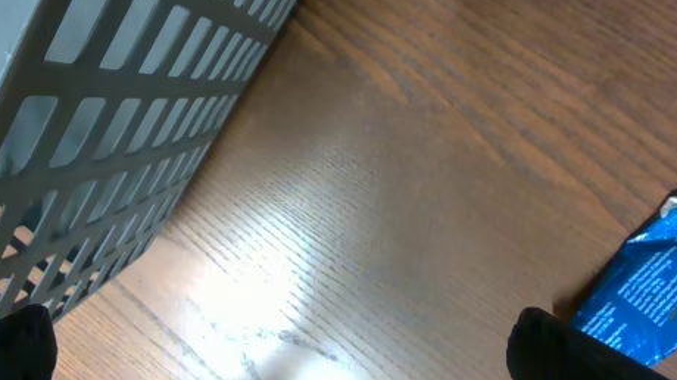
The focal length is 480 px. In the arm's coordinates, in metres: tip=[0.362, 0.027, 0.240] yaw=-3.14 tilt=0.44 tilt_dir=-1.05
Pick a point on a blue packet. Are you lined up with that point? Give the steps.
Blue packet: at (673, 286)
Going straight down, the gripper lands at: (359, 187)
Offset right in the image ≈ 0.184 m
Offset up in the image ≈ -0.048 m
Image right, in the arm's axes = (cos(yaw), sin(yaw)) = (cos(-3.14), sin(-3.14)) = (-1.000, -0.002)
Image up, in the arm's axes = (-sin(yaw), cos(yaw)) = (0.002, -1.000)
Move = offset right · image right + offset up · image up = 0.184 · (-1.000, -0.002) + (-0.048) · (0.002, -1.000) = (-0.184, 0.048) m
Target = tip + move = (0.362, 0.027) + (-0.184, 0.048) = (0.178, 0.075) m
Length of the move = √((-0.184)² + 0.048²) = 0.190 m
Lined up (within 0.02 m)? 0.190 ≥ 0.02, so no
